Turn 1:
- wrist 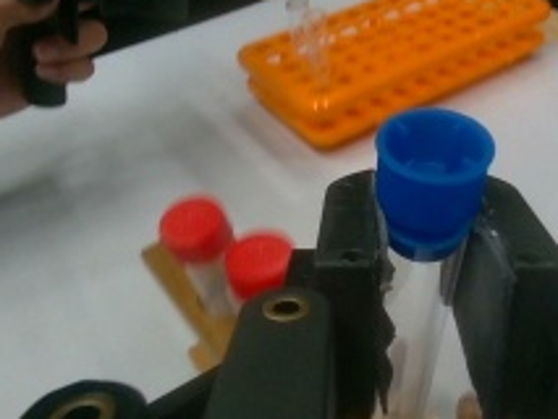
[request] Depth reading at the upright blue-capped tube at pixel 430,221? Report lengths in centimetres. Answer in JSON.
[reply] {"estimate_cm": 7.9}
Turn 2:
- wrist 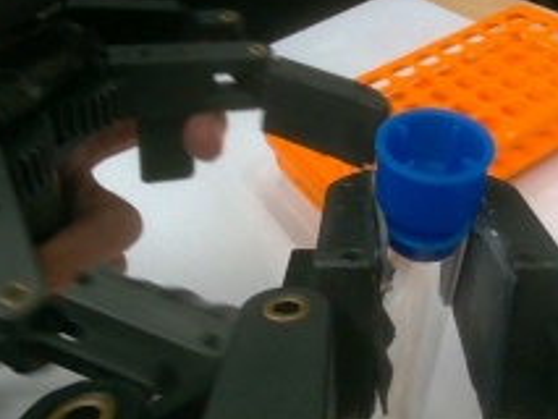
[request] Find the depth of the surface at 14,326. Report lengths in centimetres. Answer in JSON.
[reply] {"estimate_cm": 10.9}
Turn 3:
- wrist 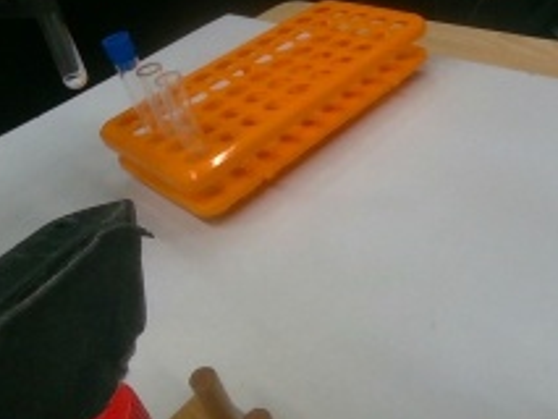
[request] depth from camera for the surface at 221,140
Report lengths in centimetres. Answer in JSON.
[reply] {"estimate_cm": 38.1}
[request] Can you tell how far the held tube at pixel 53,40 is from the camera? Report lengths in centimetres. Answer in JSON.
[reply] {"estimate_cm": 32.2}
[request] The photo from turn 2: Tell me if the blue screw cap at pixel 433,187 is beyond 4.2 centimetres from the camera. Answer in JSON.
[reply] {"estimate": true}
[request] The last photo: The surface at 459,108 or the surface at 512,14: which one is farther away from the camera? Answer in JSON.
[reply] {"estimate": "surface at 512,14"}
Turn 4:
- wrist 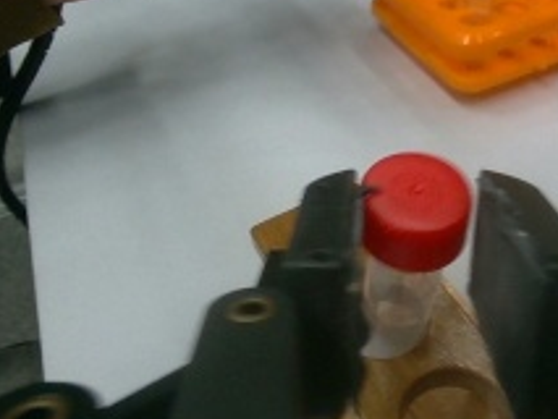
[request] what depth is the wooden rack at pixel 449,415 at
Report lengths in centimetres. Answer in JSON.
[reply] {"estimate_cm": 11.8}
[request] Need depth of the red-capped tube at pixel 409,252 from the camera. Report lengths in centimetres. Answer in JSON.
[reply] {"estimate_cm": 9.1}
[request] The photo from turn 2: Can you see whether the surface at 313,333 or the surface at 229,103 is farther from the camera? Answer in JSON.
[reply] {"estimate": "surface at 229,103"}
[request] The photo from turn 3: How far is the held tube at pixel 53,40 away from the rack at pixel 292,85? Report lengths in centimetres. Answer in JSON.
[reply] {"estimate_cm": 15.6}
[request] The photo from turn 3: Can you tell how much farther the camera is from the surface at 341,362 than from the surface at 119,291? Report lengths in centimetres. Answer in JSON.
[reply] {"estimate_cm": 19.5}
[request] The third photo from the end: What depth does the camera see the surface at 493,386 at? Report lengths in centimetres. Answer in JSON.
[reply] {"estimate_cm": 7.8}
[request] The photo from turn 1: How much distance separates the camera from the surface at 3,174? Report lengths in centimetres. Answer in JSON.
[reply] {"estimate_cm": 47.8}
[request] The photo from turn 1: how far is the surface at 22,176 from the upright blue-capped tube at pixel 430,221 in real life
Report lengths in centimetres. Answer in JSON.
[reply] {"estimate_cm": 44.7}
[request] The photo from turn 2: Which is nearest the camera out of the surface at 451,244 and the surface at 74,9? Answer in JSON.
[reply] {"estimate": "surface at 451,244"}
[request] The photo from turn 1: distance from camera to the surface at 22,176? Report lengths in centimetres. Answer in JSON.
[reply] {"estimate_cm": 46.9}
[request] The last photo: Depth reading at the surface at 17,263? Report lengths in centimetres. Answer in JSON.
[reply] {"estimate_cm": 127.3}
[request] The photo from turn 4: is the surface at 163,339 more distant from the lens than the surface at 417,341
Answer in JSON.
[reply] {"estimate": true}
